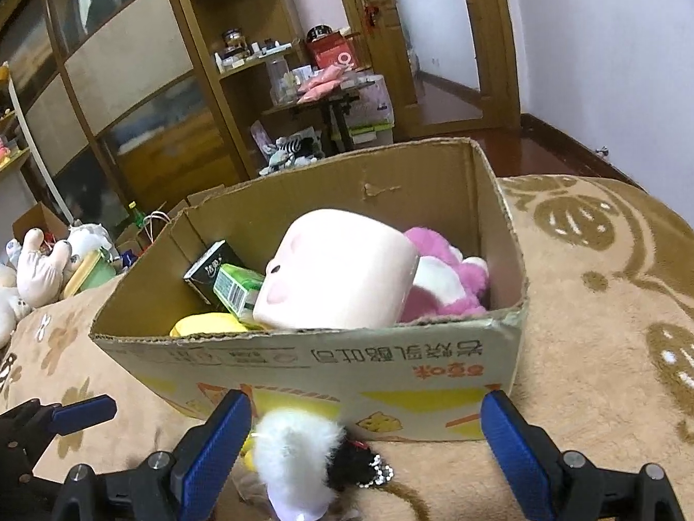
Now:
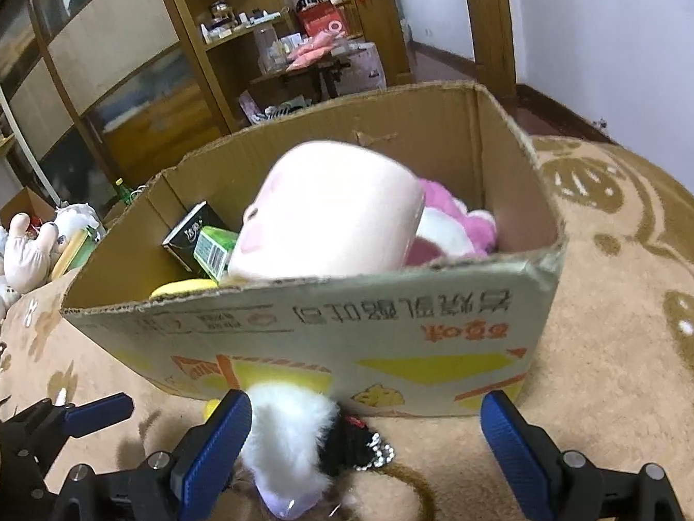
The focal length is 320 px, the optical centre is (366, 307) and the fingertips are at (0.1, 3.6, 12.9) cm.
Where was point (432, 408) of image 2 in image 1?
[427, 433]
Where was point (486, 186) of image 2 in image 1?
[481, 231]
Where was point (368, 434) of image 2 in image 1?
[370, 455]
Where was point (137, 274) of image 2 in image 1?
[161, 305]
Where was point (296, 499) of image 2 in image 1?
[305, 511]
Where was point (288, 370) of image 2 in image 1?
[303, 399]
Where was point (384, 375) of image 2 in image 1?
[384, 405]
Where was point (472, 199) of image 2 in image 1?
[468, 245]
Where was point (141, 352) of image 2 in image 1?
[168, 378]
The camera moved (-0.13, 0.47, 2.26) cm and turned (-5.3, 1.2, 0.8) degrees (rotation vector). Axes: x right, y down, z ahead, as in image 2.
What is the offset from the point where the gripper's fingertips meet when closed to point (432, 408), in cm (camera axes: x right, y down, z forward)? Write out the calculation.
Same point in image 1: (427, 433)
Lens distortion: small
Corrected for the turn = (427, 433) rotated by (5.3, -1.2, -0.8) degrees = (420, 399)
Parallax in x = 420 - 432 = -12 px
Pixels from centre = 420 - 366 = 54 px
Depth = (focal length × move right - pixels from centre × move ahead) / parallax = (320 × (-0.13) - 54 × 2.26) / (-12) = (-41.6 - 122.04) / (-12) = -163.64 / (-12) = 13.6 cm
Right of the camera ≈ 3.0 cm
Down from the camera ≈ 4.6 cm
From the fingertips = (right, down, depth) - fingertips = (3.0, 4.6, 13.6) - (0.1, 3.6, 12.9) = (2.9, 1.0, 0.7) cm
Between the fingers? maybe
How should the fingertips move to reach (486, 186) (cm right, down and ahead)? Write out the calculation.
Same point in image 1: (481, 231)
Lens distortion: too large to triangulate
Depth ≈ 18.3 cm
Right of the camera ≈ 7.6 cm
Down from the camera ≈ -7.7 cm
From the fingertips = (right, down, depth) - fingertips = (7.6, -7.7, 18.3) - (0.1, 3.6, 12.9) = (7.5, -11.3, 5.4) cm
Between the fingers? no
